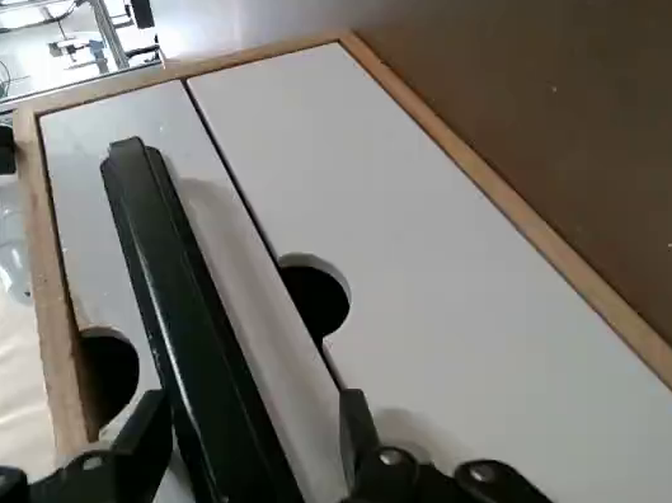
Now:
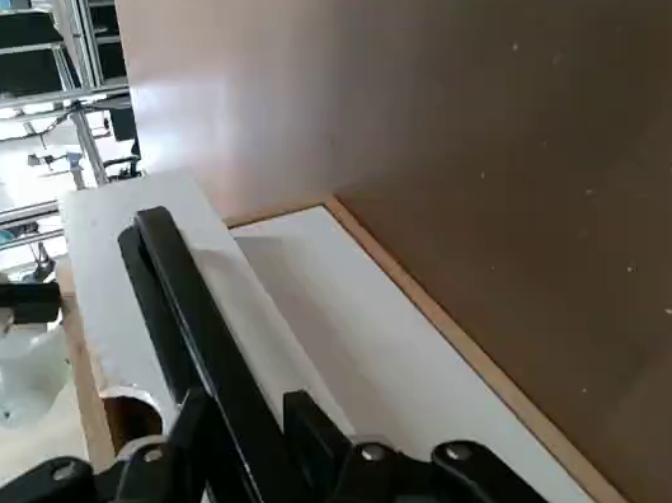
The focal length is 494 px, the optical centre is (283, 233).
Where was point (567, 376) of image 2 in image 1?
[645, 229]
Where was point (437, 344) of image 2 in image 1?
[471, 198]
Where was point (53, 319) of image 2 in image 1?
[10, 171]
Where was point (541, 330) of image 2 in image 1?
[616, 170]
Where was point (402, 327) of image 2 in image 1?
[427, 178]
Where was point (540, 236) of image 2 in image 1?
[635, 27]
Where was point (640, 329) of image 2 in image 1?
out of view
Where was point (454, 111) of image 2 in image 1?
out of view
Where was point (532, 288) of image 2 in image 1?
[611, 111]
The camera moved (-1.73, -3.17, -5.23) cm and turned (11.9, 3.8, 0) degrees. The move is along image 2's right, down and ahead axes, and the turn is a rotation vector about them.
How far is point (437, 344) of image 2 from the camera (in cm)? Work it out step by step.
In image 1: (471, 198)
Lens distortion: small
With the camera's turn undone = (471, 198) rotated by (-11.9, -3.8, 0) degrees = (435, 301)
Parallax in y = 301 − 344 = -43 px
Pixels from centre = 301 − 233 = 68 px
Depth = (focal length × move down − pixels from centre × move ahead) ÷ parallax = (494 × (-3.17) − 68 × (-5.23)) ÷ (-43) = (-1565.98 − (-355.64)) ÷ (-43) = -1210.34 ÷ (-43) = 28.1 cm
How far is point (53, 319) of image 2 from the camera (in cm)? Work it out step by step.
In image 1: (10, 171)
Lens distortion: small
With the camera's turn undone = (10, 171) rotated by (-11.9, -3.8, 0) degrees = (-33, 274)
Parallax in x = -33 − 53 = -86 px
Pixels from centre = -33 − 283 = -316 px
Depth = (focal length × move right − pixels from centre × move ahead) ÷ parallax = (494 × (-1.73) − (-316) × (-5.23)) ÷ (-86) = (-854.62 − 1652.68) ÷ (-86) = -2507.3 ÷ (-86) = 29.2 cm
